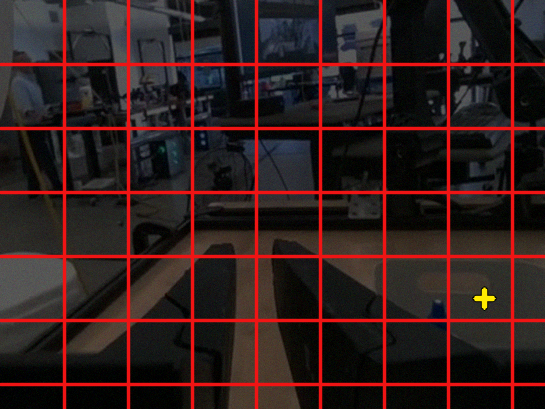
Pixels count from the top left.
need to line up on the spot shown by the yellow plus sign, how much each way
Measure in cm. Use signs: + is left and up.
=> (-22.1, -17.2)
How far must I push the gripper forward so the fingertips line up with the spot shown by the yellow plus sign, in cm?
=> 22.3
